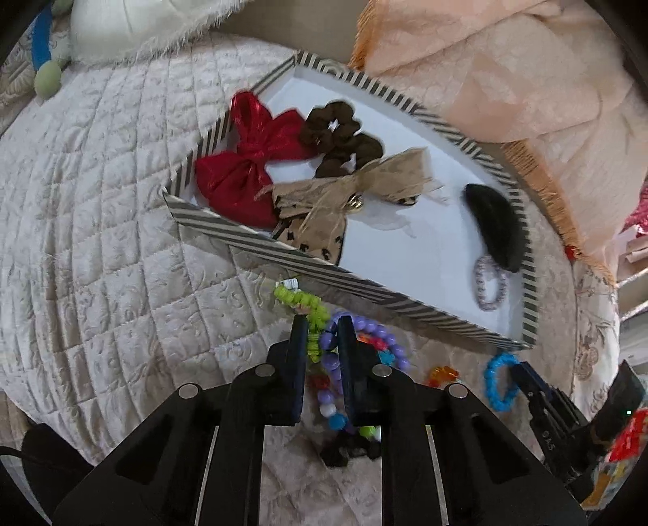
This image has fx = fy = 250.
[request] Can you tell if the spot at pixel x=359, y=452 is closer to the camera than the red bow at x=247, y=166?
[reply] yes
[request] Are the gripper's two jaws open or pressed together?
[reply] Open, with a gap
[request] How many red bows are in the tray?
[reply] One
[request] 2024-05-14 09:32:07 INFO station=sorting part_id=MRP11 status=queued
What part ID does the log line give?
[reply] MRP11
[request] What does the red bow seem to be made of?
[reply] Shiny fabric, like satin
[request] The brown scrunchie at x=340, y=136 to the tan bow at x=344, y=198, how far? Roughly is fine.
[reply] about 0.05 m
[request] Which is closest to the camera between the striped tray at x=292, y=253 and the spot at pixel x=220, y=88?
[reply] the striped tray at x=292, y=253
